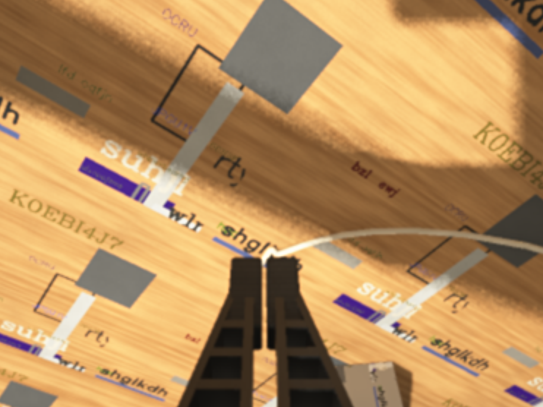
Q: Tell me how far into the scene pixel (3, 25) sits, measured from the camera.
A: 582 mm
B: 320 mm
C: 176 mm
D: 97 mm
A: C
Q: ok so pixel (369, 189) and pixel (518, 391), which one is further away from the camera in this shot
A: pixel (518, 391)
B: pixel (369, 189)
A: A
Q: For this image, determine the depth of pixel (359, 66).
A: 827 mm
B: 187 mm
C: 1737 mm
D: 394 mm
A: B
